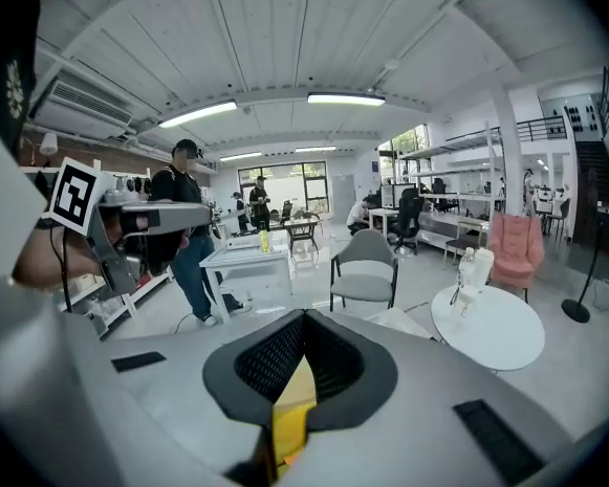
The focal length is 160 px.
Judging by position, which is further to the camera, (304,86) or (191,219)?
(304,86)

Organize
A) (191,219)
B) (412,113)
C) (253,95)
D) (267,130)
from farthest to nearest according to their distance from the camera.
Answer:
(267,130), (412,113), (253,95), (191,219)

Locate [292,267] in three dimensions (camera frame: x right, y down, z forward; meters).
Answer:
(-0.202, 0.425, 2.776)

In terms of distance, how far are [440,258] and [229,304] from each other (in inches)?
123.34

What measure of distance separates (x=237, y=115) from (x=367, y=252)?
10.979 ft

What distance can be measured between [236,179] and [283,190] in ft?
5.25

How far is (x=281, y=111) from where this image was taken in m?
2.52

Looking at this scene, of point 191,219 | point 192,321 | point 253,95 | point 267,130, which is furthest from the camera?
point 267,130

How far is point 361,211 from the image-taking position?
341.6cm

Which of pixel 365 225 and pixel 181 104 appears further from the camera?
pixel 365 225

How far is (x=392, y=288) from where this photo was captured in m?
1.04

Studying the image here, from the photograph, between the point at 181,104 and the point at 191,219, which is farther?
the point at 181,104

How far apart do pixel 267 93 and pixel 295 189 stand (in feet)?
10.57

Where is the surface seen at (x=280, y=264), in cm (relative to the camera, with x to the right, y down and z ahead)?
(-16.0, 14.0, 104.4)

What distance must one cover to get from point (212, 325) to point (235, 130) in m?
3.90

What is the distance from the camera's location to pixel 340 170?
486.2 centimetres

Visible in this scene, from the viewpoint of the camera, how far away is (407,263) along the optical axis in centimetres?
227.0

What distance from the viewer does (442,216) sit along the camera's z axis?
2.37 metres

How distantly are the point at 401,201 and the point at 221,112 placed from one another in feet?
11.68

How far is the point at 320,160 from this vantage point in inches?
184.71

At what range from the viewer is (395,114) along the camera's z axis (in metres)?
2.57

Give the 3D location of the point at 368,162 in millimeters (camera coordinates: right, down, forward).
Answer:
(2185, -2724, 4790)

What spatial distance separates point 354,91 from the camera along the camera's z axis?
6.238 feet
